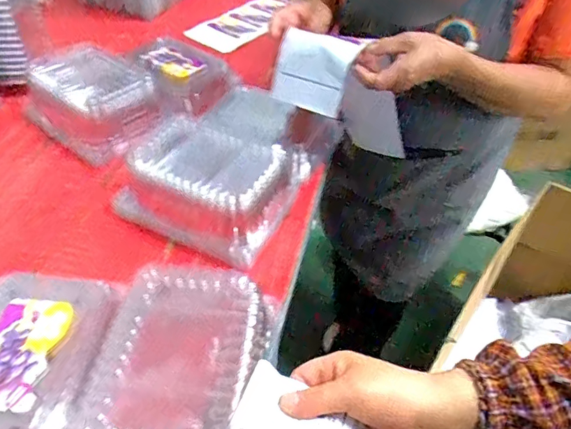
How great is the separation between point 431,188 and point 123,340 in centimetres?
66.3

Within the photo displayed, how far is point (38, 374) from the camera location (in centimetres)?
40.4

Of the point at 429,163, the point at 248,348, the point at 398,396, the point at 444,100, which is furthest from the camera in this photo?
the point at 429,163

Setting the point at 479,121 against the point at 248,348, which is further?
the point at 479,121

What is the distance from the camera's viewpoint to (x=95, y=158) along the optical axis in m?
0.667

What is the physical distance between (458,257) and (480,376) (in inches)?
44.61

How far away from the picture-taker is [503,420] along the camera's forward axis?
0.338 m

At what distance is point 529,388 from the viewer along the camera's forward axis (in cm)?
33.8

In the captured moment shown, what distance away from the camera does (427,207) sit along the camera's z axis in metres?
0.921

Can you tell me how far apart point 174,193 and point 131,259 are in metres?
0.095

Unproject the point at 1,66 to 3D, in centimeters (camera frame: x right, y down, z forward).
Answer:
(-45.7, -23.9, 72.8)

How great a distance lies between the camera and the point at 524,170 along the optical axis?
2.242 m

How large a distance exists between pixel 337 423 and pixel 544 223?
1013 mm

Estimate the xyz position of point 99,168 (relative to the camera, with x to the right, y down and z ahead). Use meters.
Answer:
(-0.274, -0.067, 0.666)

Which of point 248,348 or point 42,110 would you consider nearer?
point 248,348

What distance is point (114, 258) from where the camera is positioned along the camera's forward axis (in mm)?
547

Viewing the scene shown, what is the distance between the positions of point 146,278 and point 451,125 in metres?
0.548

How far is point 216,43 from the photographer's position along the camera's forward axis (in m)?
0.985

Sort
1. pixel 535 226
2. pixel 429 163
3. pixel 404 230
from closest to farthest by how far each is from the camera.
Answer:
pixel 429 163, pixel 404 230, pixel 535 226

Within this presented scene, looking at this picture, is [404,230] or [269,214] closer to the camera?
[269,214]

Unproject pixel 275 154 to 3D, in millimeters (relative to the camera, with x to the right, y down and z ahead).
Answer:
(-12, -74, 557)

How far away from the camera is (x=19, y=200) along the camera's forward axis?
2.044ft

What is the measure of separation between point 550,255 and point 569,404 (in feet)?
3.260
